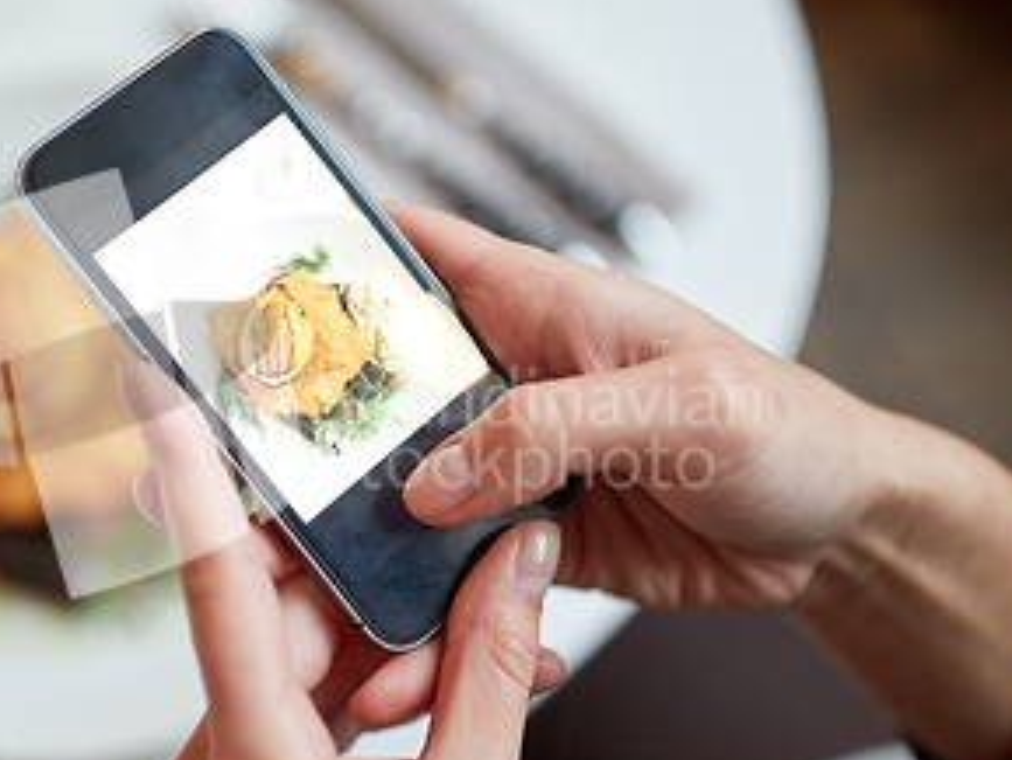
Is the smartphone less than 400 mm from the camera? True or false? Answer: true
Roughly how far is point 369,565 from the smartphone at pixel 274,316 in the actual scene? Give it in mm. Answer: My estimate is 52 mm.
I want the one farther from the camera, point 936,502 or point 730,642. Answer: Point 730,642 is the farther one.
Guess how far point 334,229 is from the lens. Give it in mm. Answer: Point 334,229 sits about 283 mm away.
